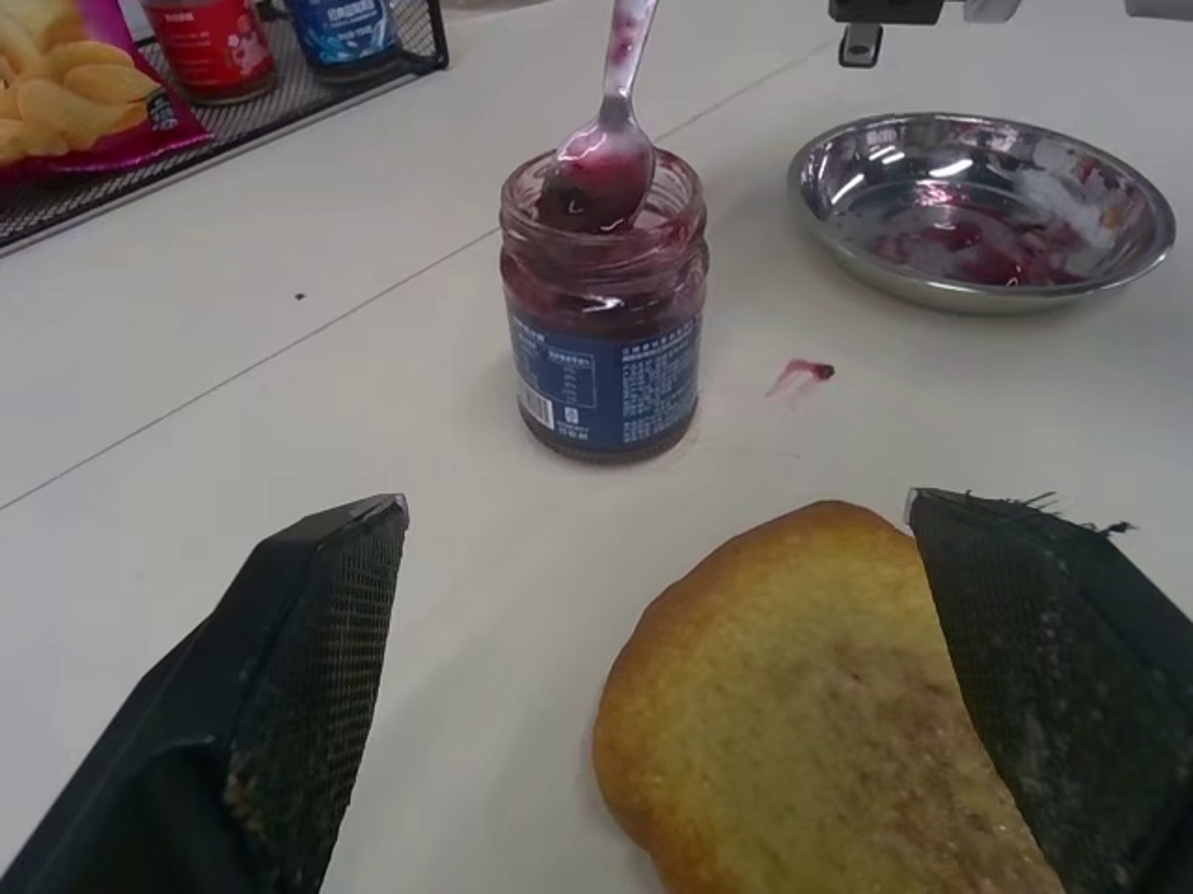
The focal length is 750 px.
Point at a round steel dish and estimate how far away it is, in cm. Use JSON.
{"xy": [983, 205], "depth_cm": 31.7}
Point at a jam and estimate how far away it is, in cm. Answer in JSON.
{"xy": [603, 187], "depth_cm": 18.1}
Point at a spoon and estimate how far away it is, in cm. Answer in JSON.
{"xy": [610, 140], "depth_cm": 18.1}
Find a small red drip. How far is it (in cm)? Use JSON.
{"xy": [806, 367], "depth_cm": 25.7}
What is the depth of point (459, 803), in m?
0.16
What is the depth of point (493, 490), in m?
0.23
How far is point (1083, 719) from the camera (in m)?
0.07
